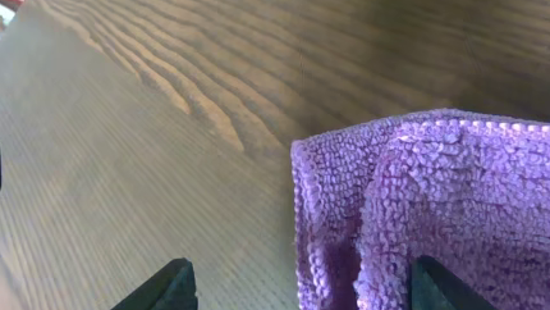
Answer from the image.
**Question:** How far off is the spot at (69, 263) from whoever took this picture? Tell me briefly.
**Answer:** The spot at (69, 263) is at a depth of 30.3 centimetres.

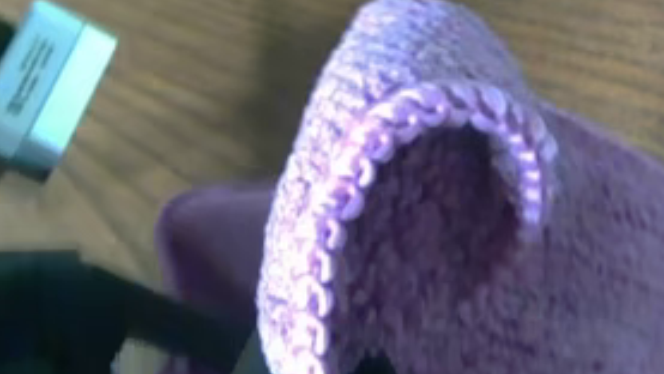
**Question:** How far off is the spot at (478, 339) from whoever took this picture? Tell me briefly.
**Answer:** The spot at (478, 339) is at a depth of 11.2 centimetres.

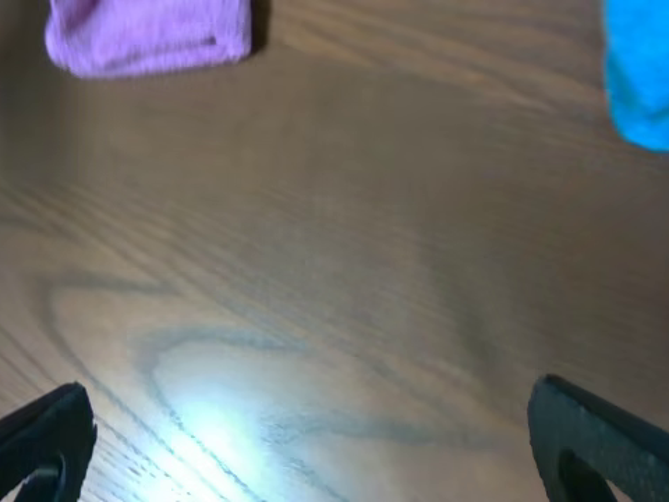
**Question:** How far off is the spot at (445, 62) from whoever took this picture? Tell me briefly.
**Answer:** The spot at (445, 62) is at a depth of 28.0 centimetres.

